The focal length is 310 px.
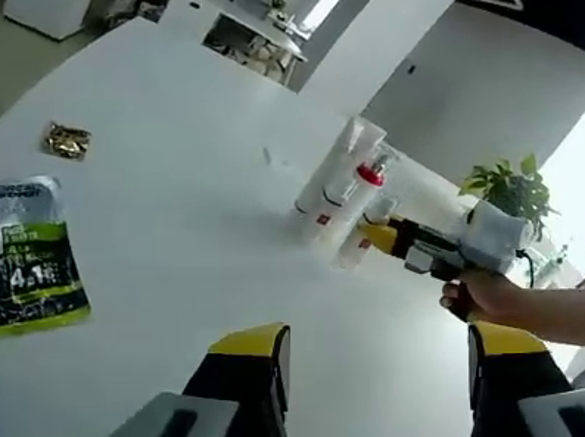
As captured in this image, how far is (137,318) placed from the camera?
0.228m

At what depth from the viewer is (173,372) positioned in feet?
0.690

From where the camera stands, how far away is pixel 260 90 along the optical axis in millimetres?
869

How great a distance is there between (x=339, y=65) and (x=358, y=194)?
8.248ft

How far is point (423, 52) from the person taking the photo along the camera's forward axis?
3.084 m

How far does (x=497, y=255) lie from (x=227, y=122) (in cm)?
51.7

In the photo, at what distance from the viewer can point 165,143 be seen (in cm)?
42.2

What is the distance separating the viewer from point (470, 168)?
8.020 ft

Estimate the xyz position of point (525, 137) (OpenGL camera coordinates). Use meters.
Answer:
(1.950, 0.670, -2.038)

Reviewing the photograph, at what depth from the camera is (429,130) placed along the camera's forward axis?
2863 mm

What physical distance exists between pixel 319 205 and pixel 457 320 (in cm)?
33.5

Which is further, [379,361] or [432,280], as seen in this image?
[432,280]

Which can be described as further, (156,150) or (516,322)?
(156,150)

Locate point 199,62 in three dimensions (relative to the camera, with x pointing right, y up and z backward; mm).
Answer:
(-276, 405, -750)

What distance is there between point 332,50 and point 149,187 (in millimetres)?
2548

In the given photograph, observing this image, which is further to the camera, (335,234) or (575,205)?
(575,205)

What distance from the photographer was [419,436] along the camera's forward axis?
254 mm

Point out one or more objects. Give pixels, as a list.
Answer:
- small gold wrapper (67, 140)
- dark green-labelled packet (25, 256)
